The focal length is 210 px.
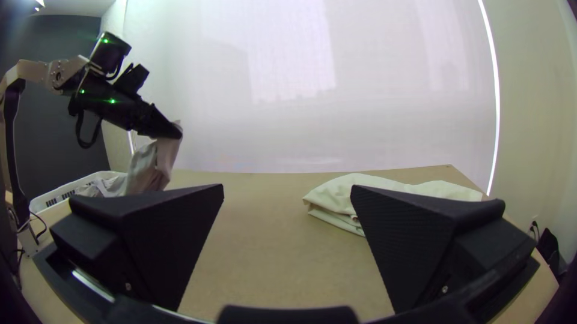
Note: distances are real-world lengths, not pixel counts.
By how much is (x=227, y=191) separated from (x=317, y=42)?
20.68 inches

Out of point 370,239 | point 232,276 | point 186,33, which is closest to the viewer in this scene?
point 370,239

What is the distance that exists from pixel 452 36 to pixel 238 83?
79.6 cm

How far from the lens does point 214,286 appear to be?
0.201m

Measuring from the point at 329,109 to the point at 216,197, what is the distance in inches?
23.17

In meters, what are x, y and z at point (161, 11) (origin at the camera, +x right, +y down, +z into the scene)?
(-0.670, -0.663, 0.779)

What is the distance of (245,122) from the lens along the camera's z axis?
0.745 m

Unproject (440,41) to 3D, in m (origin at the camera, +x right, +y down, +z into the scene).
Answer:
(0.505, -0.321, 0.491)

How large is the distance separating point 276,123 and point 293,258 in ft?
1.663

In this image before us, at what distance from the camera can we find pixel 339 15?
57.7cm

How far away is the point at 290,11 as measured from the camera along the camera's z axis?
0.620m

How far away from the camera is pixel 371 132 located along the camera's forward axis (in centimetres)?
62.3

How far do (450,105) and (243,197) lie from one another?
690 mm

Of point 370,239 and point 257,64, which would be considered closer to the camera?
point 370,239

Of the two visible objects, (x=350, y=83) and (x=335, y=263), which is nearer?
(x=335, y=263)

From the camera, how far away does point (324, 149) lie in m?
0.676

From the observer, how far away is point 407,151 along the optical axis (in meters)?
0.597

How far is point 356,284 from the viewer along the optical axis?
0.616ft

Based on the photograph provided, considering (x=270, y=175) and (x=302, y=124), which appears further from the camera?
(x=302, y=124)

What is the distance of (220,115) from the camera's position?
0.772m

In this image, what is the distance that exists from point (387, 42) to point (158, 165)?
0.681 metres

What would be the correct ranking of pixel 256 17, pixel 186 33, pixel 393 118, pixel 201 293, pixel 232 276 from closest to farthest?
pixel 201 293
pixel 232 276
pixel 393 118
pixel 256 17
pixel 186 33

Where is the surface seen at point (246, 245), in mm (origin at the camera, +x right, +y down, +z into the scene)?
(-67, 171, 290)
